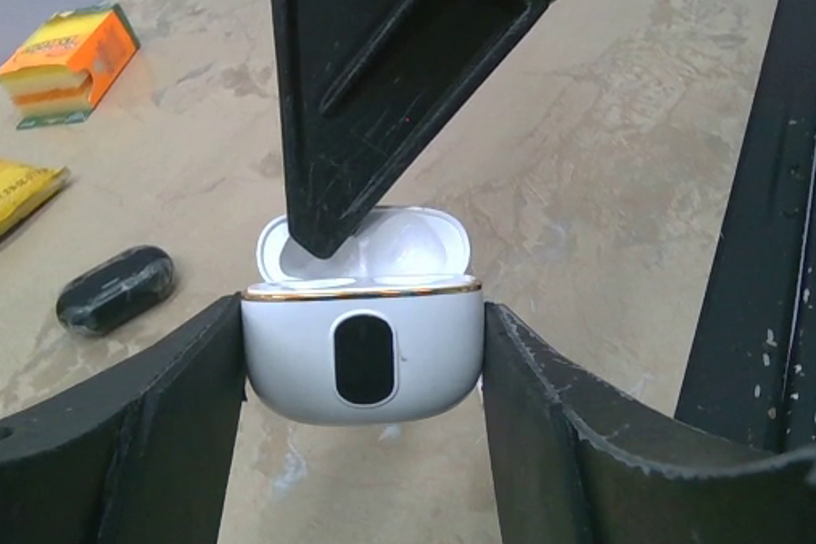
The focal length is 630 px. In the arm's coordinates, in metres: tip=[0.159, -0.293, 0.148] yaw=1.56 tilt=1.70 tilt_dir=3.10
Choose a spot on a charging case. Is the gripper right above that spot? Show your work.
Charging case: at (364, 337)
Where the gripper would land: (363, 325)
Error right in the image ≈ 0.004 m
Error up in the image ≈ -0.014 m
Image right, in the arm's axes = (cos(yaw), sin(yaw)) = (cos(1.56), sin(1.56)) = (0.011, 1.000)
Image up, in the arm's axes = (-sin(yaw), cos(yaw)) = (-1.000, 0.011)
Move = error right × image right + error up × image up = 0.004 × (0.011, 1.000) + (-0.014) × (-1.000, 0.011) = (0.014, 0.004) m
Target = tip + move = (0.159, -0.293) + (0.014, 0.004) = (0.173, -0.289) m
Distance to move = √(0.014² + 0.004²) = 0.015 m
Lined up (within 0.02 m)? 0.015 < 0.02, so yes
